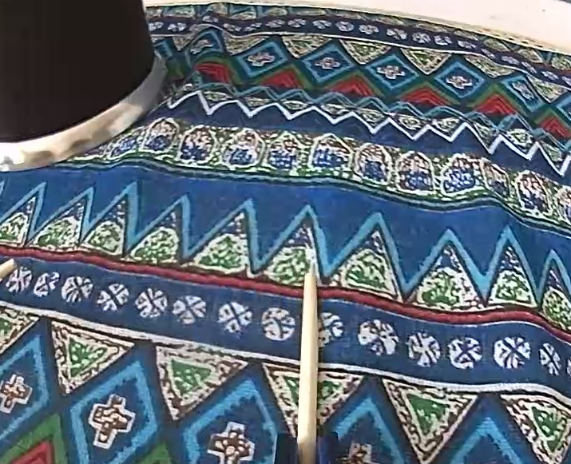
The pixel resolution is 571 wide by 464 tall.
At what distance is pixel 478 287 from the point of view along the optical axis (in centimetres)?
15.7

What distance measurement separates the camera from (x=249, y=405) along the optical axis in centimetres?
13.2

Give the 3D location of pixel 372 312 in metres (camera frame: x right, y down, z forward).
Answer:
(0.027, 0.025, 0.151)

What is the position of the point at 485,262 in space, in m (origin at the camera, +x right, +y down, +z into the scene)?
(0.070, 0.009, 0.164)

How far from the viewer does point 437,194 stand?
0.622 ft

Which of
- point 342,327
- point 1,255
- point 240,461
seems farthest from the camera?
point 1,255

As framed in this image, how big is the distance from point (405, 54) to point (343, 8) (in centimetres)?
7.6

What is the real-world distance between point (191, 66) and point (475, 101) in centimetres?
15.1

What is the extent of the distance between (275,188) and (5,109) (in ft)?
0.432

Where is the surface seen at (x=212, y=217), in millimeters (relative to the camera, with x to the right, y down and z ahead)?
(-27, -6, 181)

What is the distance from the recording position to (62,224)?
182 millimetres

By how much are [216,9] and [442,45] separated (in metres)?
0.151

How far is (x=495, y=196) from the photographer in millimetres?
186

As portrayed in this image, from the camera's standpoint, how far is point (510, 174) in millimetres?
195

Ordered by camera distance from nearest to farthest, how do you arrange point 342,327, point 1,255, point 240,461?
point 240,461, point 342,327, point 1,255

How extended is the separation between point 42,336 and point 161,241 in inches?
2.13

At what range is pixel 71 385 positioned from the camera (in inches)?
5.36

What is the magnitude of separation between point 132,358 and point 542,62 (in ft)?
0.975

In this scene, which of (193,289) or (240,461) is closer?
(240,461)

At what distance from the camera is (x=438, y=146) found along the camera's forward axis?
0.210 meters

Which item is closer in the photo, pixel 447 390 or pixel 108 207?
pixel 447 390

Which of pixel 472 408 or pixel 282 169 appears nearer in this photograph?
pixel 472 408

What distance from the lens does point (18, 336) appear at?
0.487 feet
